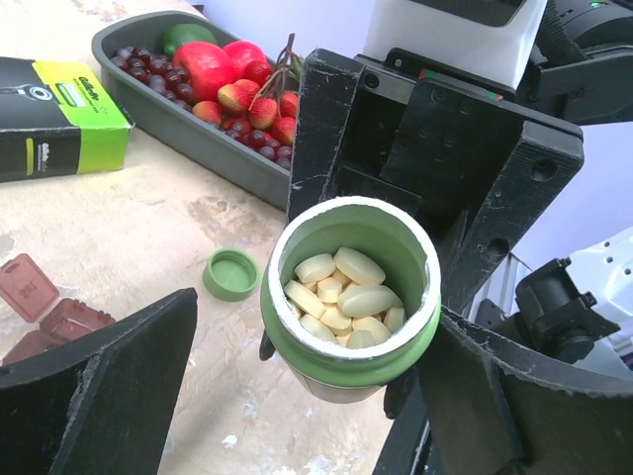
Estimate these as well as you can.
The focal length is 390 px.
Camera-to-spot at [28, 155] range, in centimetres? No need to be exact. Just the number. 31
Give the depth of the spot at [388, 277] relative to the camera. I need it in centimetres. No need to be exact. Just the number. 13
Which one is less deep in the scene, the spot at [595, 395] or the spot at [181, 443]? spot at [595, 395]
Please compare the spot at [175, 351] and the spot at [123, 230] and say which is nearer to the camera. spot at [175, 351]
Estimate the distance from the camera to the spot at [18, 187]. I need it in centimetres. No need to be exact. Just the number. 32
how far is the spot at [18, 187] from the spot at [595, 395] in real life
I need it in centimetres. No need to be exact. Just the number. 40
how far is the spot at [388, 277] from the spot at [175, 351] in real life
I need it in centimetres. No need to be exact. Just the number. 7
